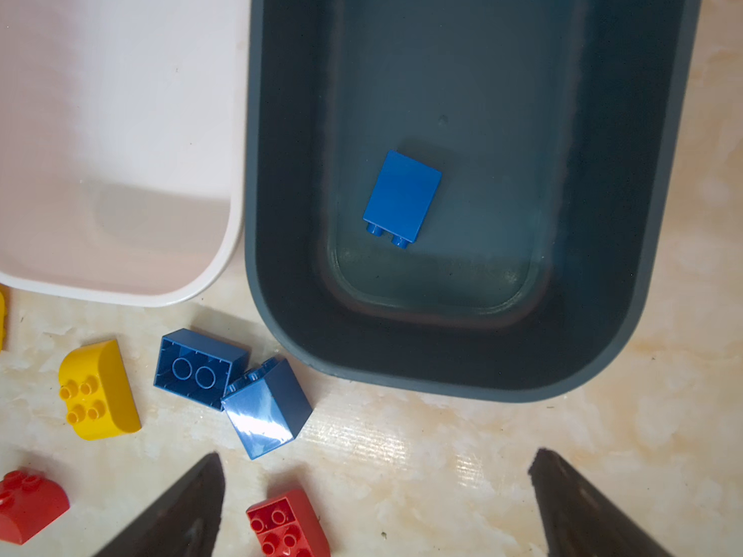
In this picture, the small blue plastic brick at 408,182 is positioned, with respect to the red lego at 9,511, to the right.
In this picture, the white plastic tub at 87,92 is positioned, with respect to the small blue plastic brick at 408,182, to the left.
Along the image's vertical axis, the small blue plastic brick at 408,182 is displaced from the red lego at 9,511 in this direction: up.
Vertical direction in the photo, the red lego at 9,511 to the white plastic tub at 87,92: up.
